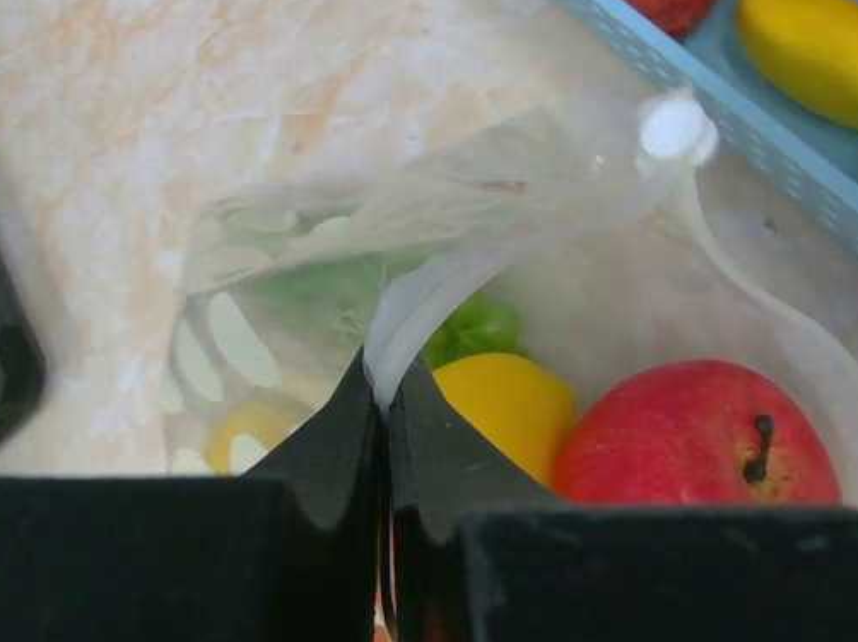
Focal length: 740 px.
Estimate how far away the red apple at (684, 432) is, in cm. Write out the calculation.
Real size ~ 7.4 cm
Opposite edges: (573, 432), (816, 432)
Size in pixels = 816 - 573 = 243 px
Distance from the camera = focal length * real size / size in pixels = 740 * 7.4 / 243 = 22.5 cm
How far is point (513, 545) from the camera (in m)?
0.03
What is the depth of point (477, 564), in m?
0.03
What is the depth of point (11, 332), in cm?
42.3
